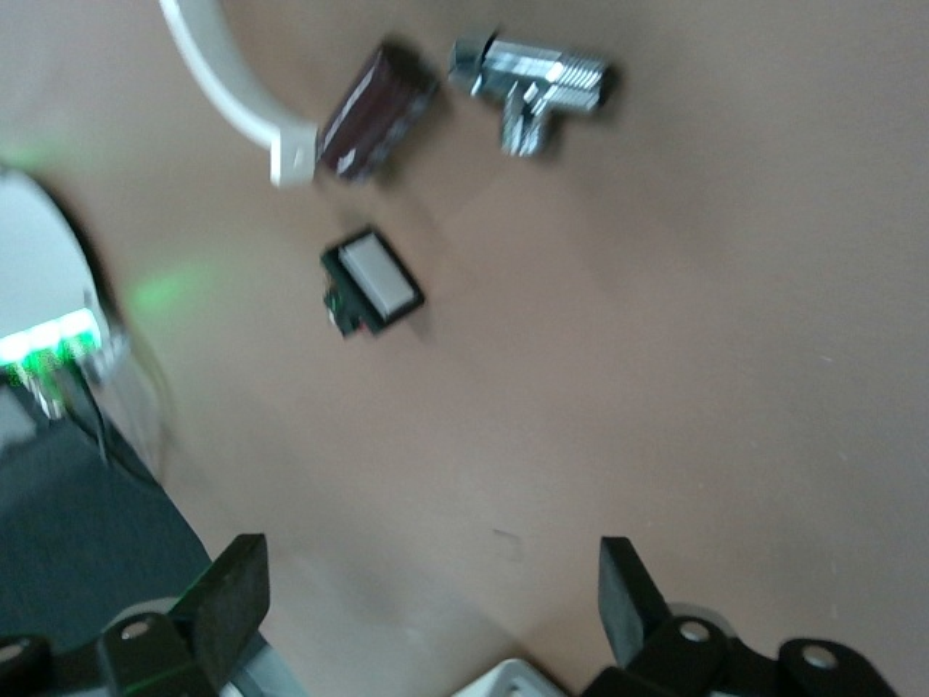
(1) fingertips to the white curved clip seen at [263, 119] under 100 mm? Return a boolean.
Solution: false
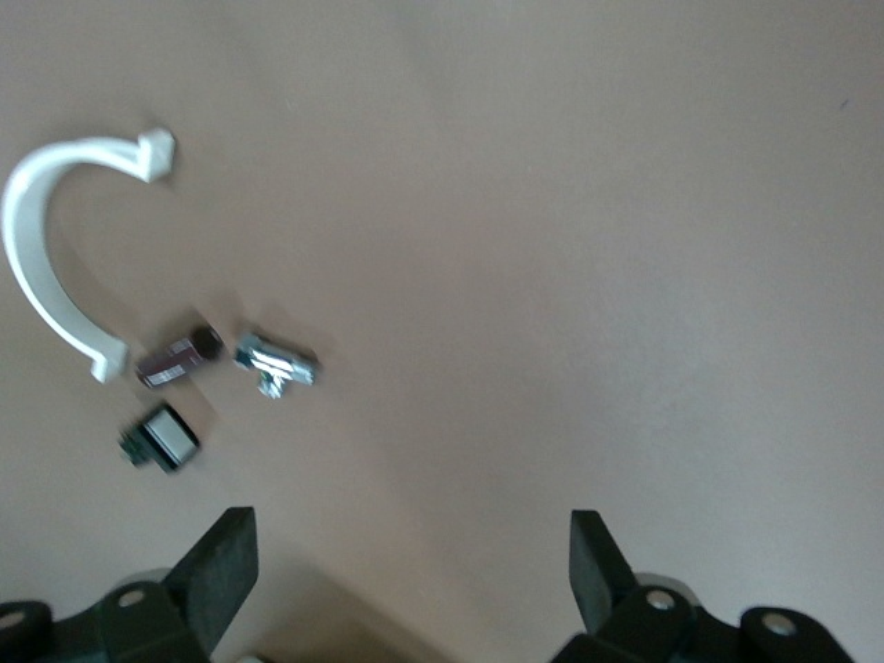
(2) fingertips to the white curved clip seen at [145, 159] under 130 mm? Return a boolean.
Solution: false
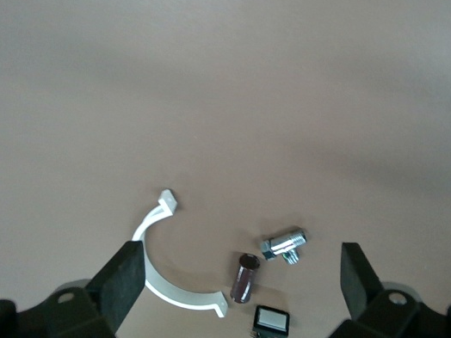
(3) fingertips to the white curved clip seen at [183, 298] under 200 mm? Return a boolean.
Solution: false
